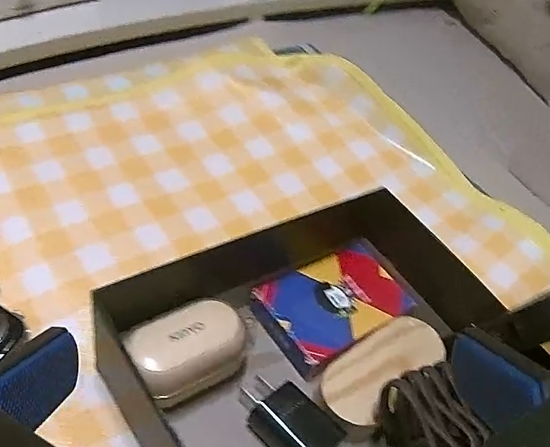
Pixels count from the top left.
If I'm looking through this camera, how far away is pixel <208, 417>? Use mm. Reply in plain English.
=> Depth: 294 mm.
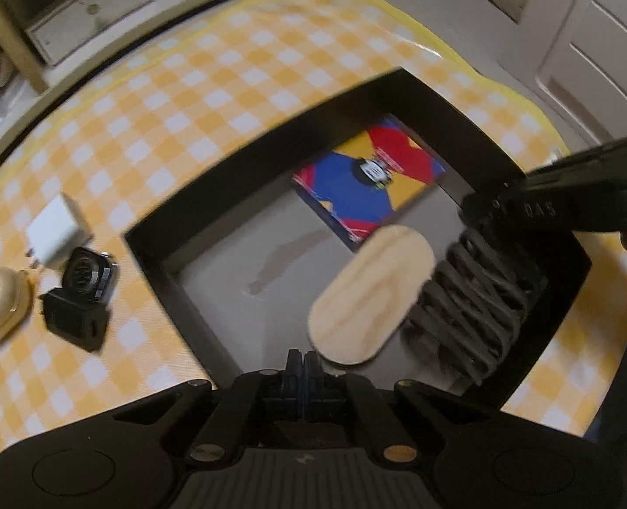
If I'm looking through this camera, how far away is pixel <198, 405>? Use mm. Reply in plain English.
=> Depth: 80 mm.
